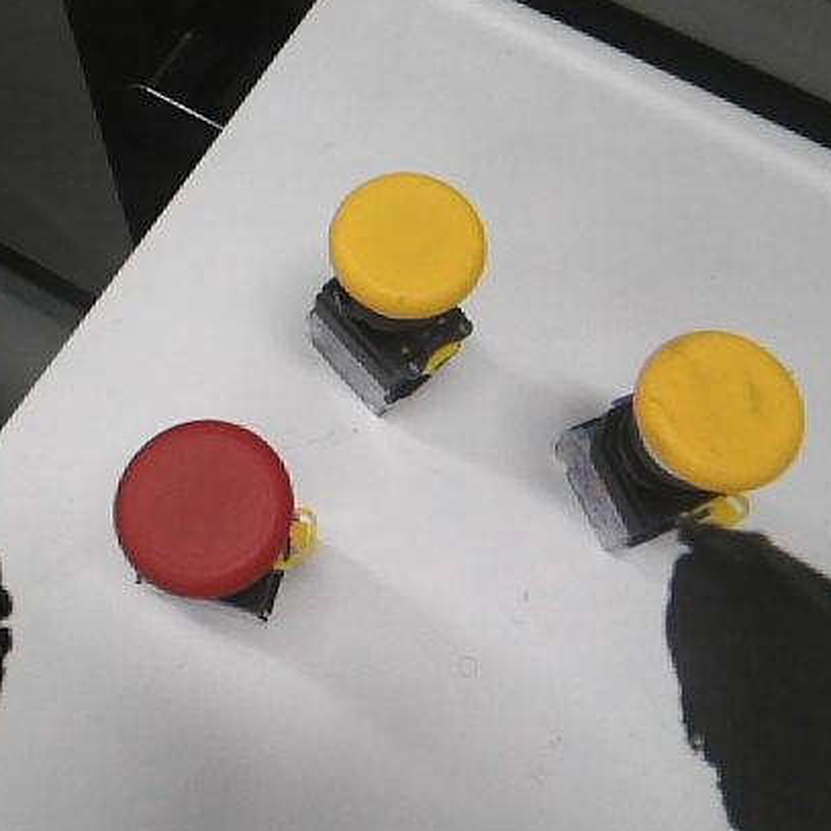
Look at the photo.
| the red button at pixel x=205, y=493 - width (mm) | 37 |
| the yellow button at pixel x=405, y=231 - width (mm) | 36 |
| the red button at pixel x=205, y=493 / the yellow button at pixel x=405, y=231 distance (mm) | 78 |
